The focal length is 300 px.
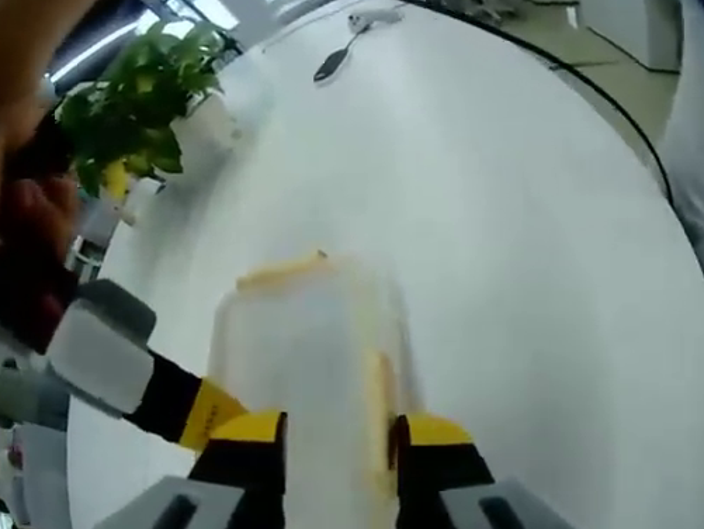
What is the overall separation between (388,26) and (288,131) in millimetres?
375

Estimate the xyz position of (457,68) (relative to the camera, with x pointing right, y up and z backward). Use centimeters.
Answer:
(13.6, 25.1, -30.1)

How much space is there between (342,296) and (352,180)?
0.12 meters

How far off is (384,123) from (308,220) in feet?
0.46

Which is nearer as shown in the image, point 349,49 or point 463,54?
point 463,54

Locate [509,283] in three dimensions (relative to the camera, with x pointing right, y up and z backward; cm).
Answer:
(10.0, -1.1, -16.9)

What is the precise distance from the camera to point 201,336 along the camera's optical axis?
0.934 feet

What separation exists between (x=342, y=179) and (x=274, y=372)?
0.19 metres

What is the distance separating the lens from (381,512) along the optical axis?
0.14 metres

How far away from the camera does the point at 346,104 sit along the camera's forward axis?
1.195 ft

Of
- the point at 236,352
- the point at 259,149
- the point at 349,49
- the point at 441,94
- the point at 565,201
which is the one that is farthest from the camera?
the point at 349,49

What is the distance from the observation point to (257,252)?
0.982ft

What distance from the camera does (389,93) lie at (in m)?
0.33

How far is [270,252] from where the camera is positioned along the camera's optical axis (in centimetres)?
28.9

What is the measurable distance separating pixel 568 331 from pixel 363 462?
0.15 m

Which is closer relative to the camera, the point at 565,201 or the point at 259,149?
the point at 565,201

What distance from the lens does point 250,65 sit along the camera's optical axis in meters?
0.90

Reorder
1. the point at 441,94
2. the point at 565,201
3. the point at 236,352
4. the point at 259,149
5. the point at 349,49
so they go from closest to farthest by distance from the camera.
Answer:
the point at 565,201 < the point at 236,352 < the point at 441,94 < the point at 259,149 < the point at 349,49

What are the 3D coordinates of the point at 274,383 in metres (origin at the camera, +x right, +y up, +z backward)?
(-0.061, -0.093, -0.215)

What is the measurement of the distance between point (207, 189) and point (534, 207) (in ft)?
1.56

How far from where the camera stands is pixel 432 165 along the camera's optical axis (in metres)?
0.24

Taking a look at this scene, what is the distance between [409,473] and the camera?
6.7 cm
